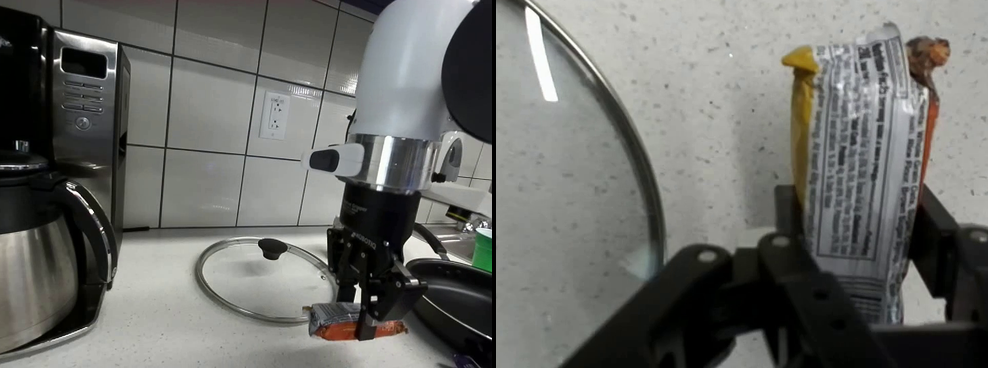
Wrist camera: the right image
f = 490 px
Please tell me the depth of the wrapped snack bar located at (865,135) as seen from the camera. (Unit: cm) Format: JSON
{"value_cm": 13.6}
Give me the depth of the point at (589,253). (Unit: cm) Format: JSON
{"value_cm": 25.2}
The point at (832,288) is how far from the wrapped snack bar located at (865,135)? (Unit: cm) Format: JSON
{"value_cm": 5.3}
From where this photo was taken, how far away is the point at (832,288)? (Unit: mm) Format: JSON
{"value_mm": 99}
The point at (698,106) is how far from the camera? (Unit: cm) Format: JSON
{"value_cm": 22.5}
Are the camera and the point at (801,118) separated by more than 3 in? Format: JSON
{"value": true}
